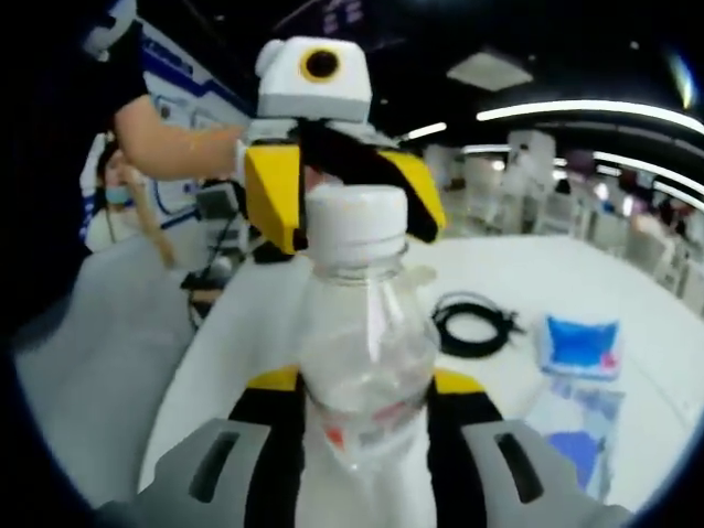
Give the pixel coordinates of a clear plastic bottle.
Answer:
(359, 363)

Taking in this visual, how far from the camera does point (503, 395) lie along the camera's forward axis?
16.0 centimetres

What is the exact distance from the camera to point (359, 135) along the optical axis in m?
0.12

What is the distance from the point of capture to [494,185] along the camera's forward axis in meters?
2.40

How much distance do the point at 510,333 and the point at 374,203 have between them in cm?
26.7

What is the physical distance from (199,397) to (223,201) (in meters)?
1.62

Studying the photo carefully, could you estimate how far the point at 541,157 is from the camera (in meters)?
3.14

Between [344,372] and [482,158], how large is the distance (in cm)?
538.9

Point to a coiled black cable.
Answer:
(477, 324)

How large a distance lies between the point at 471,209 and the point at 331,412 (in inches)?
129.52

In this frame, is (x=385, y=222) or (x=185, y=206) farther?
(x=185, y=206)

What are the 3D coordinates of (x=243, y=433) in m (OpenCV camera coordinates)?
(-0.032, 0.049, 0.049)

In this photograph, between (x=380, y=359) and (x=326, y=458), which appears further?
(x=326, y=458)

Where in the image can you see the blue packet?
[579, 346]

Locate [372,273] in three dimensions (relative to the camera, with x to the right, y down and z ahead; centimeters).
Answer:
(0.6, 0.3, 7.2)

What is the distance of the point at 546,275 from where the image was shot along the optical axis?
0.38 meters

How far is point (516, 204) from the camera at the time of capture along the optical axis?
2418 millimetres

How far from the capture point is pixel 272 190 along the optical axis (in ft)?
0.20

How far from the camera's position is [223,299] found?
35.2 centimetres

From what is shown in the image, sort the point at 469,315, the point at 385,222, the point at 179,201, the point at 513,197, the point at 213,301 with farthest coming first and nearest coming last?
the point at 513,197, the point at 179,201, the point at 213,301, the point at 469,315, the point at 385,222
